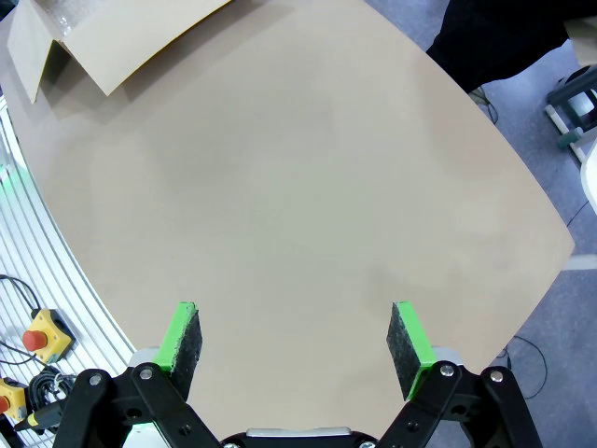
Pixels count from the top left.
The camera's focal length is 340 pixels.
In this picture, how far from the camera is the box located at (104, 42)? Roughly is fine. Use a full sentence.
The camera is separated from the box located at (104, 42) by 0.37 metres.
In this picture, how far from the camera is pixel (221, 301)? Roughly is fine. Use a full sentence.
The camera is separated from pixel (221, 301) by 0.41 metres.
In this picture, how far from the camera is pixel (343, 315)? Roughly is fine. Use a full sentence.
The camera is separated from pixel (343, 315) by 0.41 metres.
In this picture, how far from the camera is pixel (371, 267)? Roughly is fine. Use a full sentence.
The camera is separated from pixel (371, 267) by 0.42 metres.
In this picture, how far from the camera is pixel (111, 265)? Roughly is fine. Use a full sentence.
The camera is separated from pixel (111, 265) by 0.41 metres.
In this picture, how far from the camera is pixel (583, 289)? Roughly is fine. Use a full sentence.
The camera is separated from pixel (583, 289) by 1.24 metres.
